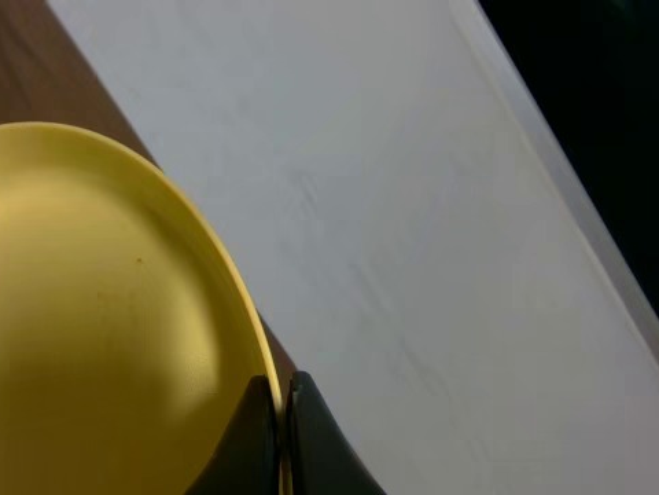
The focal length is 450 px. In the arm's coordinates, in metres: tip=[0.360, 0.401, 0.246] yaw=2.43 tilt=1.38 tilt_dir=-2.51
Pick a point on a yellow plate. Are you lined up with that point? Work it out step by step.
Yellow plate: pixel (51, 351)
Going straight down, the gripper lands at: (144, 461)
Gap right in the picture ≈ -0.025 m
Gap up in the picture ≈ 0.030 m
Picture right, in the arm's axes = (cos(yaw), sin(yaw)) = (cos(2.43), sin(2.43)) = (-0.757, 0.653)
Picture up, in the arm's axes = (-sin(yaw), cos(yaw)) = (-0.653, -0.757)
Move = gap right × picture right + gap up × picture up = -0.025 × (-0.757, 0.653) + 0.030 × (-0.653, -0.757) = (-0.001, -0.039) m
Target = tip + move = (0.360, 0.401) + (-0.001, -0.039) = (0.359, 0.362) m
Length of the move = √((-0.001)² + (-0.039)²) = 0.039 m
Lined up (within 0.02 m)? 0.039 ≥ 0.02, so no
